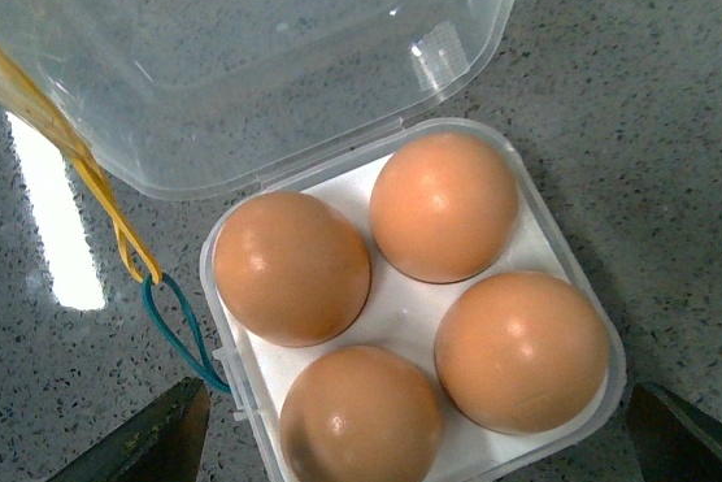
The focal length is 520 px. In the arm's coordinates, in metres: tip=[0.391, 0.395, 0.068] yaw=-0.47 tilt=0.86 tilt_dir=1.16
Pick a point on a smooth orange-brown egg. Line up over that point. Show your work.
Smooth orange-brown egg: at (360, 426)
Spot straight below the gripper: (406, 406)
Gap right in the picture ≈ -0.010 m
Gap up in the picture ≈ -0.005 m
Picture right, in the arm's axes = (cos(yaw), sin(yaw)) = (cos(-0.47), sin(-0.47)) = (0.892, -0.453)
Picture up, in the arm's axes = (-sin(yaw), cos(yaw)) = (0.453, 0.892)
Move = gap right × picture right + gap up × picture up = -0.010 × (0.892, -0.453) + (-0.005) × (0.453, 0.892) = (-0.011, 0.000) m
New position = tip + move = (0.391, 0.395) + (-0.011, 0.000) = (0.380, 0.395) m
Distance to move = √((-0.011)² + 0.000²) = 0.011 m
Lined up before the move (within 0.02 m)? 0.011 < 0.02, so yes
